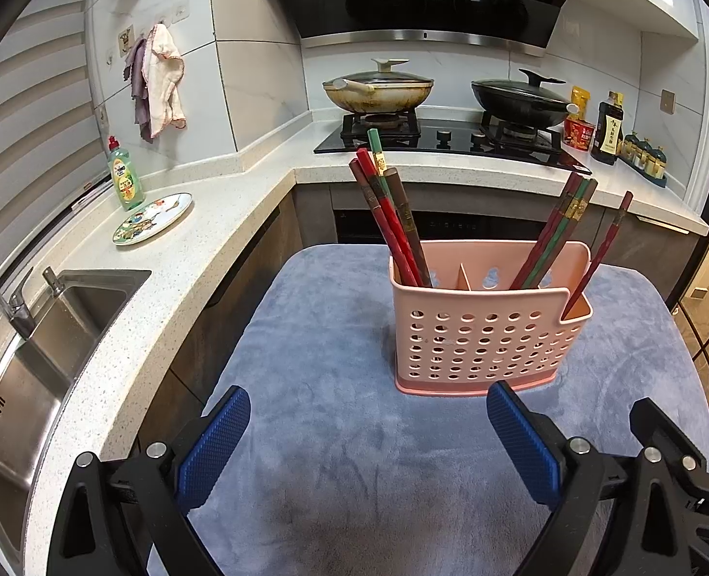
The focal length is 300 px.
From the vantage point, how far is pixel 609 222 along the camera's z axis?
566 mm

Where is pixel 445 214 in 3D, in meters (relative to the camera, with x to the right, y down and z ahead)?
(0.216, -0.177, 0.678)

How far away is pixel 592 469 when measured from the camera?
0.049 meters

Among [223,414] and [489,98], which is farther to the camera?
[489,98]

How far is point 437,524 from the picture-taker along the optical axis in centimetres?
18.9

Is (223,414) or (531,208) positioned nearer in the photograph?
(223,414)

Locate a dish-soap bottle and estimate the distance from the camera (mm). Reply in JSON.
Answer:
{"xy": [125, 175], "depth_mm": 596}

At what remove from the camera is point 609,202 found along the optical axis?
1.705 feet

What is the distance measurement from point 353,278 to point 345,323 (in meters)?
0.086

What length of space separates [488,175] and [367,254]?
1.136ft

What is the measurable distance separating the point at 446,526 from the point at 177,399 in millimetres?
357

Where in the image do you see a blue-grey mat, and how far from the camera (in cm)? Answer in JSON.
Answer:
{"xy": [355, 469], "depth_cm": 23.9}

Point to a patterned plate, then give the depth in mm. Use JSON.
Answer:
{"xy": [154, 219], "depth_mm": 530}

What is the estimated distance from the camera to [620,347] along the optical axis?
0.277 m

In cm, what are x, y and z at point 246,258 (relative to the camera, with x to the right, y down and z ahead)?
(-18.7, -5.2, 49.4)

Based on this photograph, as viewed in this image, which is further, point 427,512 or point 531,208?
point 531,208

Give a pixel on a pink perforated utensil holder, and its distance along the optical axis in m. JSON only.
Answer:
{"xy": [487, 343], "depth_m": 0.226}

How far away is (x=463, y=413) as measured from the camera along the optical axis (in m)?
0.266

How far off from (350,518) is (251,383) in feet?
0.617

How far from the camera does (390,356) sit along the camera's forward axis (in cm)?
33.1

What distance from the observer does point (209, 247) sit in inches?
16.65

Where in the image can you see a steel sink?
[34,362]
